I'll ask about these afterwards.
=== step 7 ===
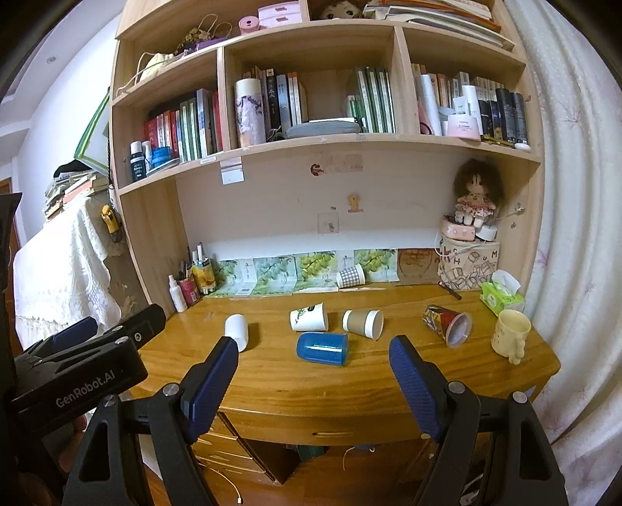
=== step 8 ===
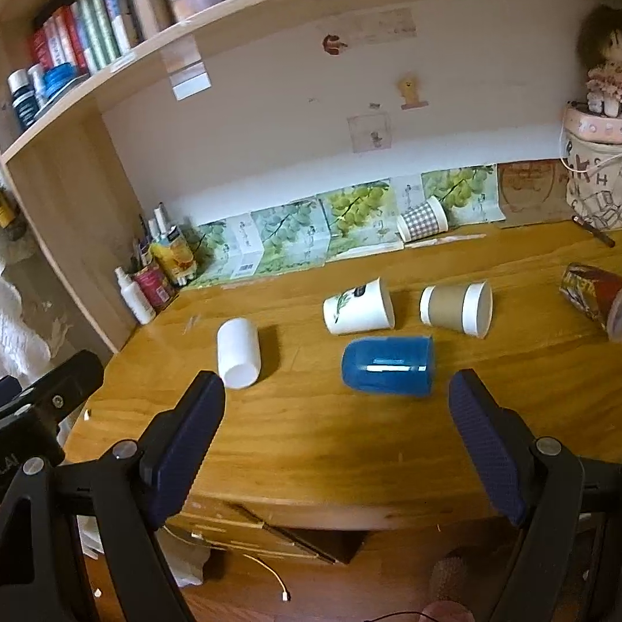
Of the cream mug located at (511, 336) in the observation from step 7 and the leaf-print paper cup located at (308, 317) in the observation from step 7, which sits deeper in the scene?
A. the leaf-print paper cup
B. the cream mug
A

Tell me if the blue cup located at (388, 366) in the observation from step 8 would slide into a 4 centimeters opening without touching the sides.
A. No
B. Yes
A

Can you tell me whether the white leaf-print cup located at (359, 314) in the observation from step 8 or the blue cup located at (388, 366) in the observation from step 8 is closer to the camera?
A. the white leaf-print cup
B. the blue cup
B

